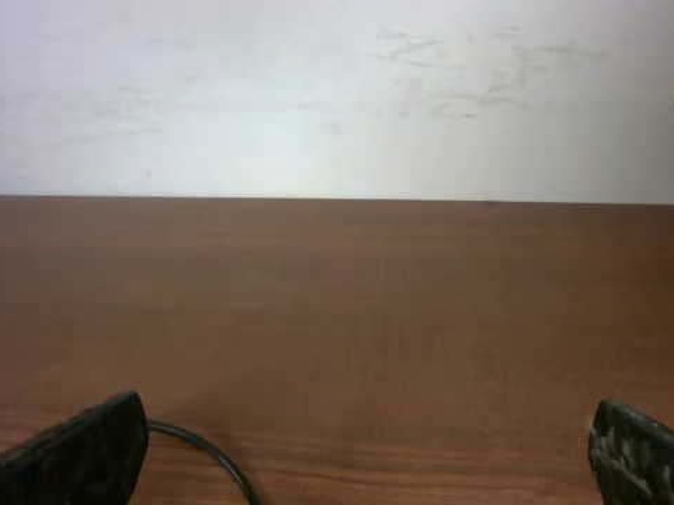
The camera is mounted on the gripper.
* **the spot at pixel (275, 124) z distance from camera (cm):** 60.2
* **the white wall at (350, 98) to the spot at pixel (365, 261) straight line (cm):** 22.0
